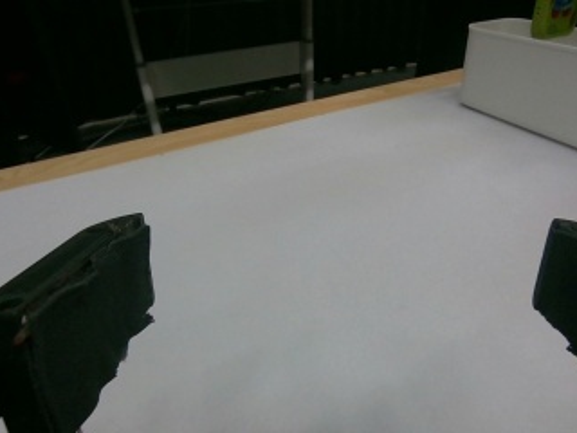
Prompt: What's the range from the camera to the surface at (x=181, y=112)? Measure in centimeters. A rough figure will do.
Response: 215 centimeters

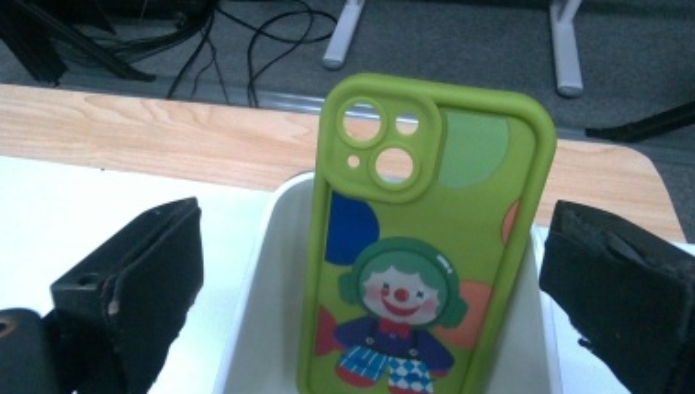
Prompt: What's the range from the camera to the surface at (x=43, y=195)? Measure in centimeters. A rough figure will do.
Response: 27 centimeters

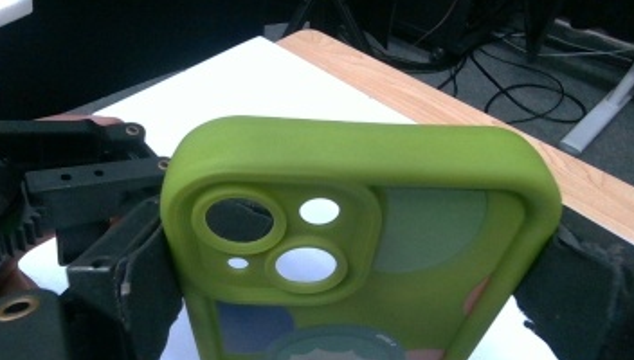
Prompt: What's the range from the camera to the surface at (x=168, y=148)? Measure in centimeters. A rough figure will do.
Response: 40 centimeters

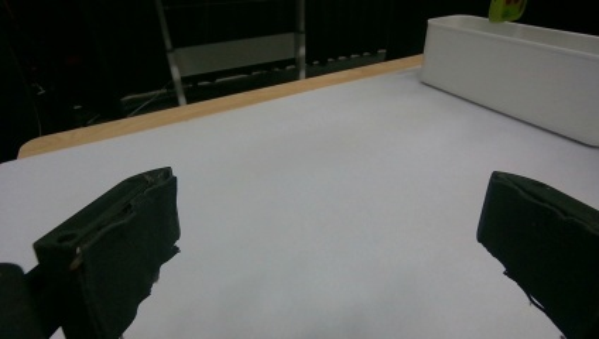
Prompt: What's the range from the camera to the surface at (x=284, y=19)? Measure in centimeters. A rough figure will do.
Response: 203 centimeters

